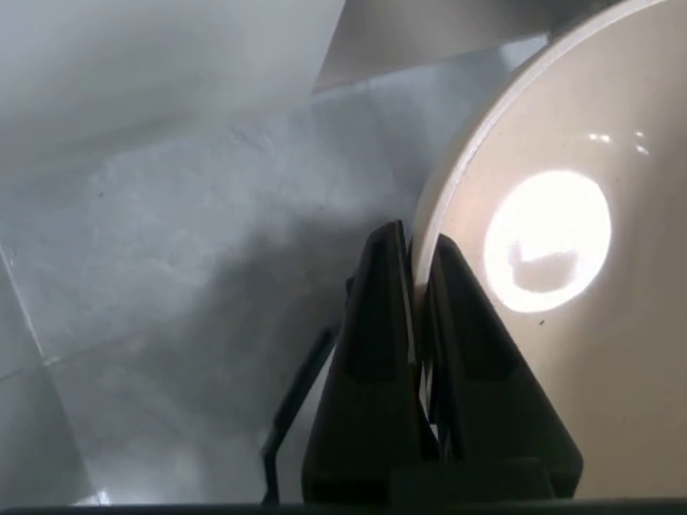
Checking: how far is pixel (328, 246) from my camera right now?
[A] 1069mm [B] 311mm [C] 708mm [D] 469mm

C

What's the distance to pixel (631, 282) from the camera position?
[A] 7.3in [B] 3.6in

A

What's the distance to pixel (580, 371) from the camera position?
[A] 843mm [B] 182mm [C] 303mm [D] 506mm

B

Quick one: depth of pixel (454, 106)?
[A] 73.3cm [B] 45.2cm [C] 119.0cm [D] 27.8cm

A

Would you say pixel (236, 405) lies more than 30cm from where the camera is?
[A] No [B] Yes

B

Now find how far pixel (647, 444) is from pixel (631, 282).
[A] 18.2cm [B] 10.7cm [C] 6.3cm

C

